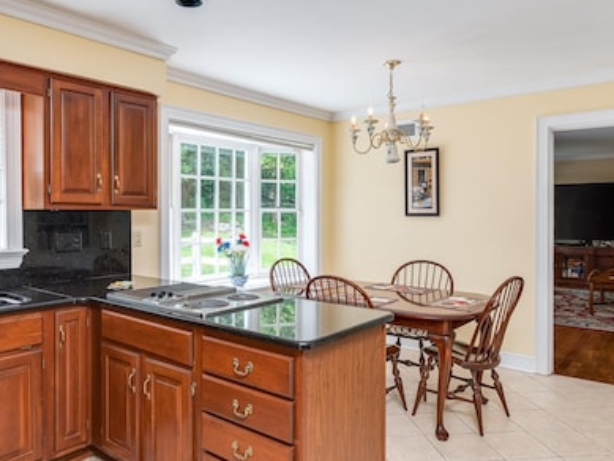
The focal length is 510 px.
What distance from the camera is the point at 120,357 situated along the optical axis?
2395mm

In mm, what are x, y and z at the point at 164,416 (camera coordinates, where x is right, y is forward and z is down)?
(-617, 2183, 801)

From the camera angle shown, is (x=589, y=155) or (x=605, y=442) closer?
(x=605, y=442)

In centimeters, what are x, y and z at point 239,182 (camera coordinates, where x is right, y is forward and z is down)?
(-63, 460, -44)

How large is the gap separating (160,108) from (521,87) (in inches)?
113

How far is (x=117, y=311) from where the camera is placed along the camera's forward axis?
95.4 inches

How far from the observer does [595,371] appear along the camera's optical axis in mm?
4351

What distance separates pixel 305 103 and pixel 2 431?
11.9ft

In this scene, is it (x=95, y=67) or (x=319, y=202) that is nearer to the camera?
(x=95, y=67)

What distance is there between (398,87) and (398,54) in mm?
923

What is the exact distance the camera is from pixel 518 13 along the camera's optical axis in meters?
2.72

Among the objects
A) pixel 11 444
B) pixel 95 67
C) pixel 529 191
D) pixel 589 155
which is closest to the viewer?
pixel 11 444

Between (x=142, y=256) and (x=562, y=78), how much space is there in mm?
3423

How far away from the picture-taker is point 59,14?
261cm

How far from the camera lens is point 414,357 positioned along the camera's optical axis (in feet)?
15.0

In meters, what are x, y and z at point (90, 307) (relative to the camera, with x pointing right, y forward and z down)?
(-1.12, 2.57, 0.39)

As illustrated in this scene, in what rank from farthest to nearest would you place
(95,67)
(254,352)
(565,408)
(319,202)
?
(319,202)
(565,408)
(95,67)
(254,352)

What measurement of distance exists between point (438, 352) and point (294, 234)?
7.54ft

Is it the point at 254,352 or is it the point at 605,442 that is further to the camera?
the point at 605,442

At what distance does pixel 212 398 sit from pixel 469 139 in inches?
134

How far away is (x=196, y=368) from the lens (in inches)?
80.8

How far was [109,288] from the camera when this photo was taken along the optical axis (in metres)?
2.78

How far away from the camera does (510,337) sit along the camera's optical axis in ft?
14.3
